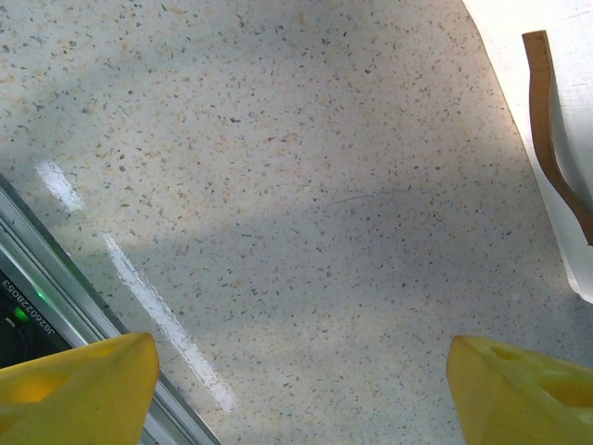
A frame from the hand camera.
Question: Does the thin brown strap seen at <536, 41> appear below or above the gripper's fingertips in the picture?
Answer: Above

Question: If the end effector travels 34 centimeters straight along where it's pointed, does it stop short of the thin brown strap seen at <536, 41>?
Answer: No

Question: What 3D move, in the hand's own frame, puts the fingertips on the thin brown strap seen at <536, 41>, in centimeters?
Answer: Right 14.2 centimeters, up 7.2 centimeters, forward 18.0 centimeters

